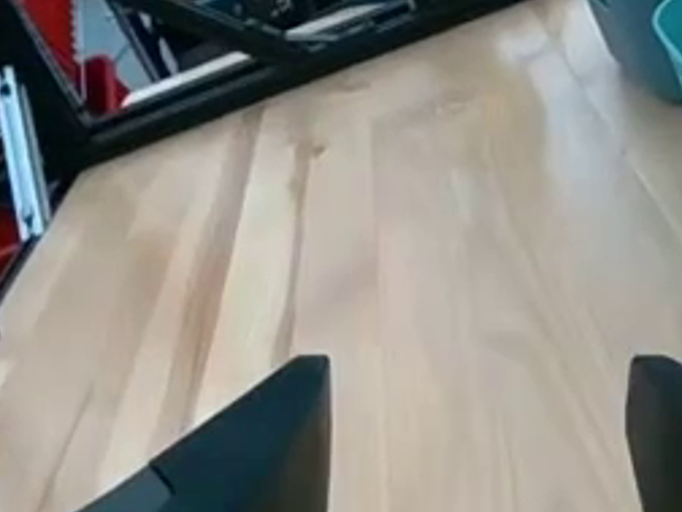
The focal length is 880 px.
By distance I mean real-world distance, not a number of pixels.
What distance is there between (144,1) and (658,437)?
729 millimetres

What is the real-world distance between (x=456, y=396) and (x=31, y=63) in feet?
1.86

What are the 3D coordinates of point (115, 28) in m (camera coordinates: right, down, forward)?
(-0.559, -0.566, 2.205)

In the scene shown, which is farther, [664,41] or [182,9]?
[182,9]

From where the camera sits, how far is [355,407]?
37.4 cm

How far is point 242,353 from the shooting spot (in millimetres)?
444

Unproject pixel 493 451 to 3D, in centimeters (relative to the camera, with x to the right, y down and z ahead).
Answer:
(5.7, 7.2, 32.2)

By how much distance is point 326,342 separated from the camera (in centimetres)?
42.1

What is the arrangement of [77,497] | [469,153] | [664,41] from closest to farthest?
[664,41] → [77,497] → [469,153]

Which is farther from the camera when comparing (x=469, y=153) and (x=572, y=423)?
(x=469, y=153)

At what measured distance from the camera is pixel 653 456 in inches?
3.78

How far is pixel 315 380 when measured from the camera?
0.10 meters

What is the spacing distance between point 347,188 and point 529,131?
0.387 feet

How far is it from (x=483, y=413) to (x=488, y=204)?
0.16 metres

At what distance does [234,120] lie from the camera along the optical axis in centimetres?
75.2

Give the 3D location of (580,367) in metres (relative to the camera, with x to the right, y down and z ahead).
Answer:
(0.094, 0.043, 0.339)

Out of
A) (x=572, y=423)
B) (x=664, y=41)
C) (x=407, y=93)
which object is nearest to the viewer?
(x=572, y=423)

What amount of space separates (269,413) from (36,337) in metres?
0.50

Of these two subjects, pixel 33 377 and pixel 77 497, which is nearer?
pixel 77 497

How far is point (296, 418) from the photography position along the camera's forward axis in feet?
0.28

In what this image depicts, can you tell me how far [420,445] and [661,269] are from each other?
128mm

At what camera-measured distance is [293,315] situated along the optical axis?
45.3cm

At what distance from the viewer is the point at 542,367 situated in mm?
347
